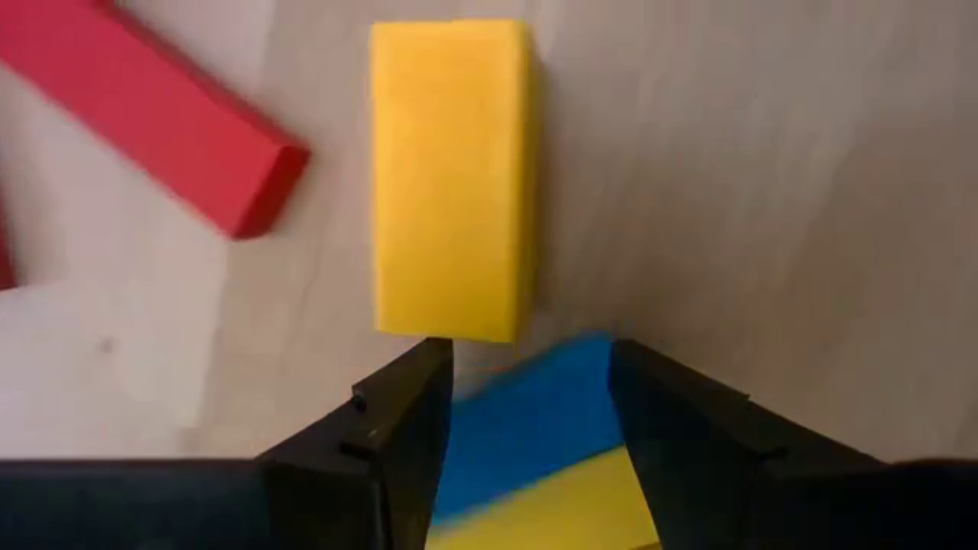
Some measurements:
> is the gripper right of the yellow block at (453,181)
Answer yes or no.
yes
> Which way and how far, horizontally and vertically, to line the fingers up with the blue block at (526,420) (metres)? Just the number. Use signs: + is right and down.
(-0.002, +0.016)
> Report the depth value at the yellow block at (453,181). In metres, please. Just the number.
0.091
